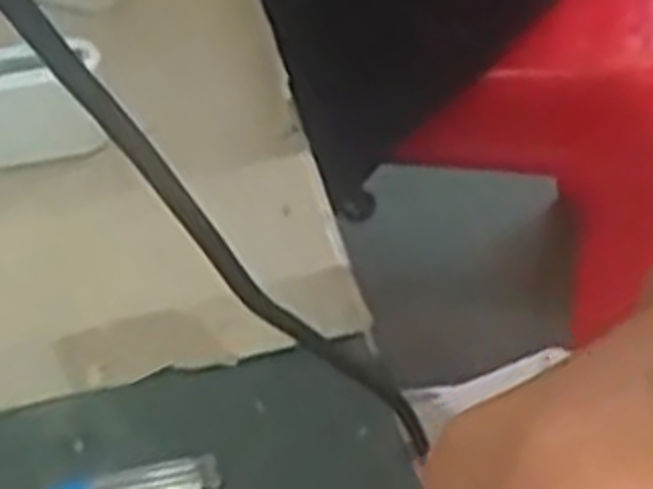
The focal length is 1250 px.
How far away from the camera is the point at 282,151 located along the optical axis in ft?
1.524

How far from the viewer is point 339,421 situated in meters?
0.387

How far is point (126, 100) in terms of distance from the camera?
0.479 m

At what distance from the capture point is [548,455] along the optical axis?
250 millimetres

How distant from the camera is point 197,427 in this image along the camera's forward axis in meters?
0.387

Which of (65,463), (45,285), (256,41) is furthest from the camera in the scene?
(256,41)

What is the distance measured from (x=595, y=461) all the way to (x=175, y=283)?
20.9 cm

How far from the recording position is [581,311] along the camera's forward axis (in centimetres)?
87.0

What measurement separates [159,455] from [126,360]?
0.041 m

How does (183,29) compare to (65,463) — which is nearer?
(65,463)

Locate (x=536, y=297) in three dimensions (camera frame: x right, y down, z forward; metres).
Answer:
(0.207, 0.053, 1.271)

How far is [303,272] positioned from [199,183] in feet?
0.183

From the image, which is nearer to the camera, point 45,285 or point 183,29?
point 45,285

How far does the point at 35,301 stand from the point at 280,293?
0.279 feet

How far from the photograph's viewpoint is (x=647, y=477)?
0.818 ft

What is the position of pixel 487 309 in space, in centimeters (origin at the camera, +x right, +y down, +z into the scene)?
(15.9, 6.5, 126.5)

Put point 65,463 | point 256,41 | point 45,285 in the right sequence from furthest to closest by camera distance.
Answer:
point 256,41
point 45,285
point 65,463

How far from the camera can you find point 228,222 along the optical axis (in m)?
0.441

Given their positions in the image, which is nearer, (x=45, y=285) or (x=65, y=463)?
(x=65, y=463)

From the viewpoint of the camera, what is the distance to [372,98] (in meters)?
0.744

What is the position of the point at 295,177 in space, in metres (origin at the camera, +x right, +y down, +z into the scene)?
(-0.012, -0.024, 0.456)
